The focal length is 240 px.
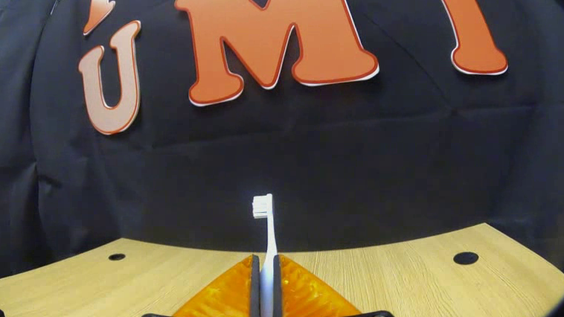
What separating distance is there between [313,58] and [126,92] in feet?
1.343

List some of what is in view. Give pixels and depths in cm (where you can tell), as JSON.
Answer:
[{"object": "white toothbrush", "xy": [271, 240]}, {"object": "desktop", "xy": [417, 298], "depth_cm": 24.5}]

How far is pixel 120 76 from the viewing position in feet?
1.403

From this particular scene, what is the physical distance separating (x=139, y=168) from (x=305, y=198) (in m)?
0.386

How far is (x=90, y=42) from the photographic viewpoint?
42.6 cm

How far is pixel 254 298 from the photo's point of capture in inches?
3.47

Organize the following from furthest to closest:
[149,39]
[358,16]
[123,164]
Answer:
[123,164] > [149,39] > [358,16]

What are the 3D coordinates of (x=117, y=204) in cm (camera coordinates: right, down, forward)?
(-46.0, 15.0, 55.0)

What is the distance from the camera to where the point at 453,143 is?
353 millimetres

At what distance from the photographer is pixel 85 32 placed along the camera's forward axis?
16.57 inches

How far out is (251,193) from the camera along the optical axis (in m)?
0.455

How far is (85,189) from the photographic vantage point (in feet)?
1.693

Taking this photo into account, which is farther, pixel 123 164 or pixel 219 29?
pixel 123 164

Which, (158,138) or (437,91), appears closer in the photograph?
(437,91)

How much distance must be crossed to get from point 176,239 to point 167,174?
0.204 m

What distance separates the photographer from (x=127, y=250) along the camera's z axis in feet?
1.636

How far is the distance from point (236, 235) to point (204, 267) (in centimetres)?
10.8

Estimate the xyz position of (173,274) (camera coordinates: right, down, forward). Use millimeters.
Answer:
(-214, 269, 397)
